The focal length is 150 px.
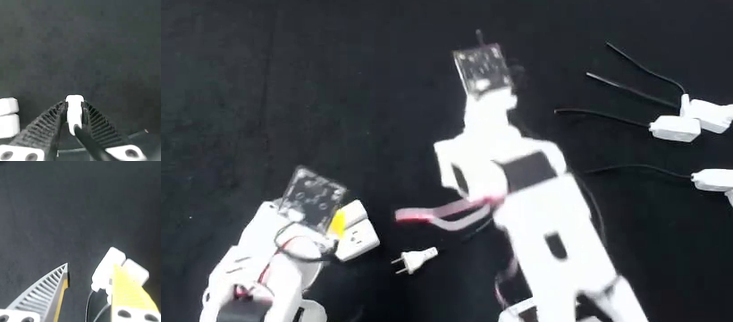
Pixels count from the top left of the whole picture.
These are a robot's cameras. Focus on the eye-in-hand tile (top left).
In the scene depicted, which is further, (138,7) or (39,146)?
(138,7)

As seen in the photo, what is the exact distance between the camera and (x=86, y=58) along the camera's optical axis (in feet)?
0.73

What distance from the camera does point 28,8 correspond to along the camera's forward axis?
9.32 inches

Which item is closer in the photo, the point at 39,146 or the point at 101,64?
the point at 39,146

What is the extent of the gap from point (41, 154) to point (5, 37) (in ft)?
0.72

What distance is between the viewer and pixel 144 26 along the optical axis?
21.5 centimetres

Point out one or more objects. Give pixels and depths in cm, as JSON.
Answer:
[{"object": "corded plug", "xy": [74, 116], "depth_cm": 11.6}]

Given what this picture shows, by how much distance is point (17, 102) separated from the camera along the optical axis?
233 mm

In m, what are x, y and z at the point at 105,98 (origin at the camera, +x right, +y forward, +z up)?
(0.036, 0.218, -0.025)

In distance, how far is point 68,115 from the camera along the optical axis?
0.391 feet

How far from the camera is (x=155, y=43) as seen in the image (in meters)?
0.21

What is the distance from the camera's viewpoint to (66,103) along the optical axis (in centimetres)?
12.7

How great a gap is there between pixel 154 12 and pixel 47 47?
16.2 centimetres

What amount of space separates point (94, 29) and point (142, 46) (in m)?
0.07

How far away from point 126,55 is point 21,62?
15.8cm

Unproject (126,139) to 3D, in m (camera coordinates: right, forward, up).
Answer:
(0.025, 0.084, -0.032)

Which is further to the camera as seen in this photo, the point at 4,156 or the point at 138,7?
the point at 138,7

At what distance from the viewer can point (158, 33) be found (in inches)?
8.38
